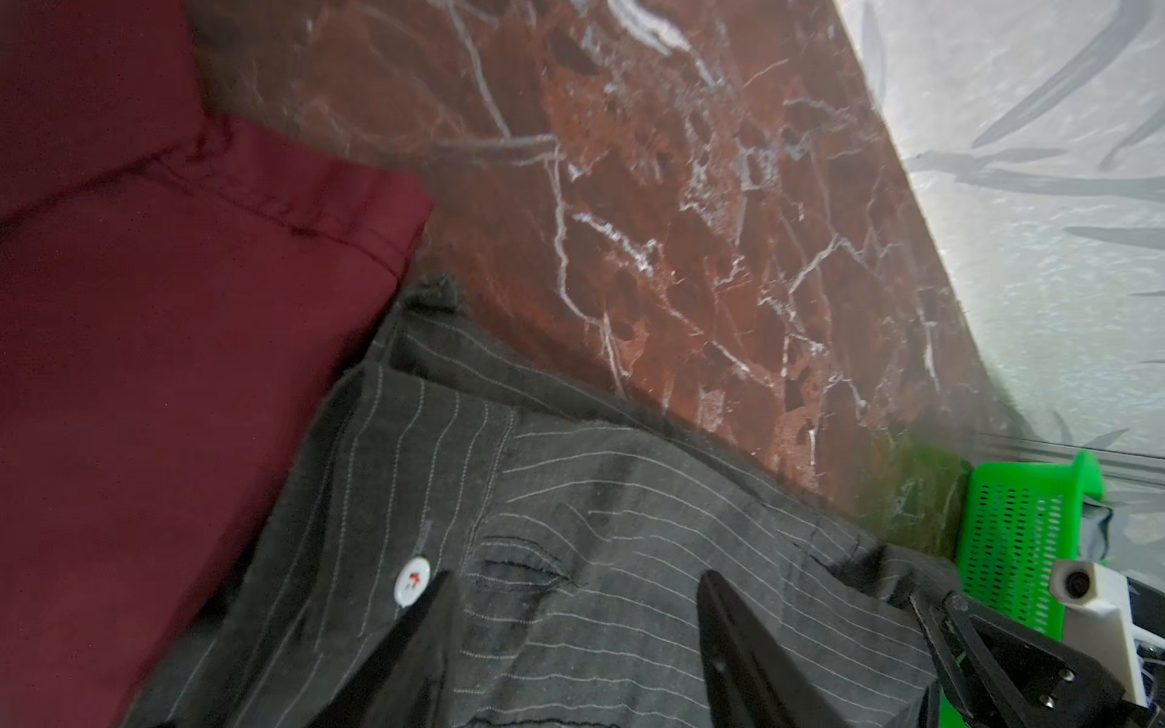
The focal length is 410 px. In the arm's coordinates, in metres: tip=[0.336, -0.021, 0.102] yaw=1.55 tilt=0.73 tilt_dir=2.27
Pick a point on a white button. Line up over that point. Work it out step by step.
White button: at (413, 578)
Spot straight below the gripper: (490, 523)
Gap right in the picture ≈ -0.027 m
Gap up in the picture ≈ -0.006 m
Picture right, in the arm's axes = (cos(yaw), sin(yaw)) = (cos(1.55), sin(1.55)) = (0.021, 1.000)
Picture up, in the arm's axes = (-sin(yaw), cos(yaw)) = (-1.000, 0.021)
Move = gap right × picture right + gap up × picture up = -0.027 × (0.021, 1.000) + (-0.006) × (-1.000, 0.021) = (0.005, -0.027) m
Target = tip + move = (0.336, -0.021) + (0.005, -0.027) = (0.341, -0.048) m
Distance to move = √(0.005² + (-0.027)²) = 0.027 m
Lined up before moving (within 0.02 m)? 0.027 ≥ 0.02, so no
